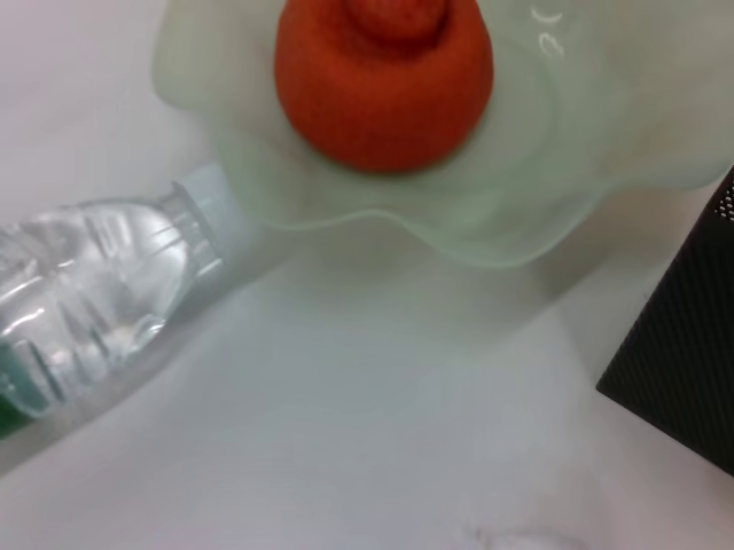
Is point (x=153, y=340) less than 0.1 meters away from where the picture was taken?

Nope.

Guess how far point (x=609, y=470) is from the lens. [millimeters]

228 millimeters.

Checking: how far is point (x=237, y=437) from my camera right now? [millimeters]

240 millimeters.

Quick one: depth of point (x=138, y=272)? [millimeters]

232 millimeters.

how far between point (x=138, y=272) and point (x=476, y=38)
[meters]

0.150 meters.

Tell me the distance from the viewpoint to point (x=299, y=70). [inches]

10.3 inches.

